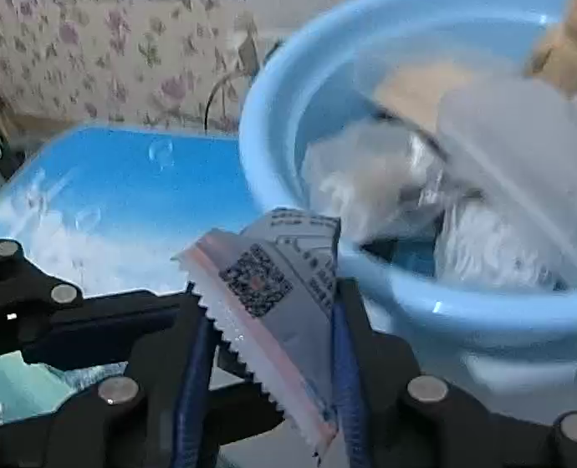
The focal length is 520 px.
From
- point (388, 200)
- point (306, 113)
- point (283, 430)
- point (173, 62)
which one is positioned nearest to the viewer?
point (388, 200)

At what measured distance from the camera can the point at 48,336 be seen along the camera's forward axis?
11.5 centimetres

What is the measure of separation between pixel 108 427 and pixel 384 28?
0.292 metres

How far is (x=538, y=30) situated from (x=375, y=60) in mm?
112

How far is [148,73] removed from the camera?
1066 millimetres

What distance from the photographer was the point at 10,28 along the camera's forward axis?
114.1 cm

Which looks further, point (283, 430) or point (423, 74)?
point (423, 74)

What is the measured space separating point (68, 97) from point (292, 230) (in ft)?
4.490

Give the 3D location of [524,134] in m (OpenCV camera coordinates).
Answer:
(0.095, -0.037, 0.188)

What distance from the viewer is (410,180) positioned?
21.0cm

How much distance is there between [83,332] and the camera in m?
0.118

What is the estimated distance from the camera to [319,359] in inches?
4.14

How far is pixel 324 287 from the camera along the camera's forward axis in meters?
0.109

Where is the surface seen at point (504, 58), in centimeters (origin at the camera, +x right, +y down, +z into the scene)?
(14.3, -11.1, 30.0)

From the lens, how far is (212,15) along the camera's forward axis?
2.842ft

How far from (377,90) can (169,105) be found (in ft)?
3.026

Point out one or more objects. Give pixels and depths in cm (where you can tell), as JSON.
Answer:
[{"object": "light blue basin", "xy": [513, 312], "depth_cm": 14.5}, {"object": "snack packet", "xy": [278, 306], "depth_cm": 10.4}, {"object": "clear plastic box", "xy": [570, 170]}]

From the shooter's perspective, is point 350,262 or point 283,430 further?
point 283,430
